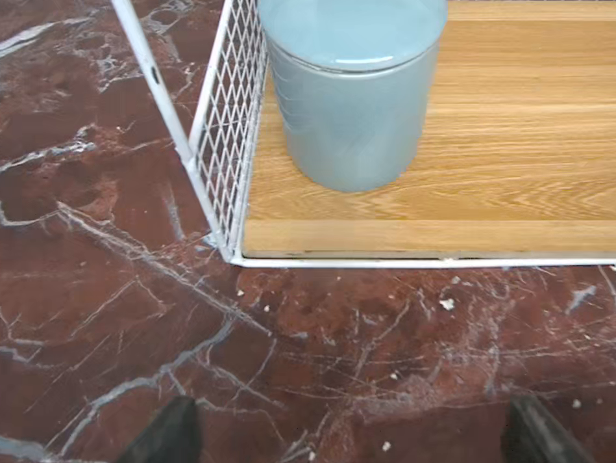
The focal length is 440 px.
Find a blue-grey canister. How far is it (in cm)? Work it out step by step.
Position in the image: (352, 4)
Edges: (273, 82), (438, 49)
Apparent size = √((438 - 273)² + (82 - 49)²) = 168 px
True size ≈ 7.1 cm
Distance = focal length × true size / apparent size = 440 × 7.1 / 168 = 18.6 cm
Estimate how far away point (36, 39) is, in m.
0.315
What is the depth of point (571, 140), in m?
0.256
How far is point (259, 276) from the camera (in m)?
0.220
